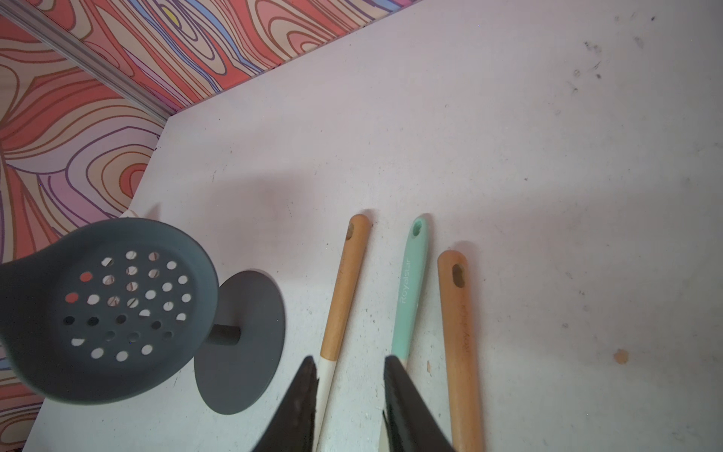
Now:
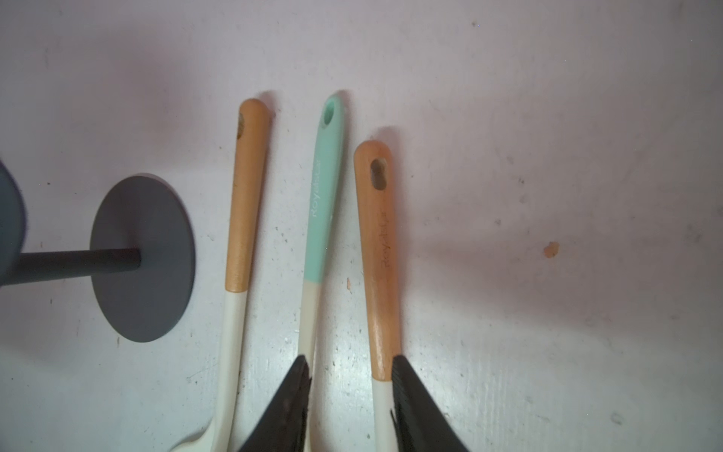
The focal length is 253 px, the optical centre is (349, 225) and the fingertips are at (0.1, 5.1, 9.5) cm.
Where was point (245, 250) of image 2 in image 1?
[341, 324]
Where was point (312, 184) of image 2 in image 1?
[401, 278]
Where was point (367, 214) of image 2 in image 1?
[449, 305]
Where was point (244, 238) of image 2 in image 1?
[342, 314]
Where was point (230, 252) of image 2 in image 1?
[329, 324]
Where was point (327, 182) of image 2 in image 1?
[415, 277]
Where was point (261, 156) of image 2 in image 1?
[361, 253]
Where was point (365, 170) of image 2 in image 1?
[447, 271]
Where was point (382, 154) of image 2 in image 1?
[461, 261]
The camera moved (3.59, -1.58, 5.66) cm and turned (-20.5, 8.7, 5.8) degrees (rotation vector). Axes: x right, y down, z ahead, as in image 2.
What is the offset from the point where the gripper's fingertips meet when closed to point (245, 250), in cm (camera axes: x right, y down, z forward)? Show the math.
Match in image 1: (341, 324)
Lens distortion: small
With the camera's turn undone = (341, 324) rotated by (20.5, -8.7, -5.8) degrees = (309, 232)
Parallax in x = 309 − 245 = 64 px
Pixels from centre = 309 − 349 = -40 px
Depth = (focal length × move right − pixels from centre × move ahead) / parallax = (253 × 3.59 − (-40) × 5.66) / 64 = (908.27 − (-226.4)) / 64 = 1134.67 / 64 = 17.7 cm
Right of the camera = (x − centre x) × depth / focal length = (245 − 349) × 17.7 / 253 = -7.3 cm
Down from the camera = (y − centre y) × depth / focal length = (250 − 225) × 17.7 / 253 = 1.7 cm
From the fingertips = (right, down, depth) − fingertips = (-7.3, 1.7, 17.7) − (0.1, 5.1, 9.5) = (-7.4, -3.4, 8.2) cm
Between the fingers? no
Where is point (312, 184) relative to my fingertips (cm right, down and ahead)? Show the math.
Match in image 1: (401, 278)
Lens distortion: small
With the camera's turn undone = (401, 278) rotated by (20.5, -8.7, -5.8) degrees = (362, 183)
Parallax in x = 362 − 312 = 50 px
Pixels from centre = 362 − 349 = 13 px
Depth = (focal length × move right − pixels from centre × move ahead) / parallax = (253 × 3.59 − 13 × 5.66) / 50 = (908.27 − 73.58) / 50 = 834.69 / 50 = 16.7 cm
Right of the camera ≈ -2.4 cm
Down from the camera ≈ -2.5 cm
From the fingertips = (right, down, depth) − fingertips = (-2.4, -2.5, 16.7) − (0.1, 5.1, 9.5) = (-2.5, -7.6, 7.2) cm
Between the fingers? no
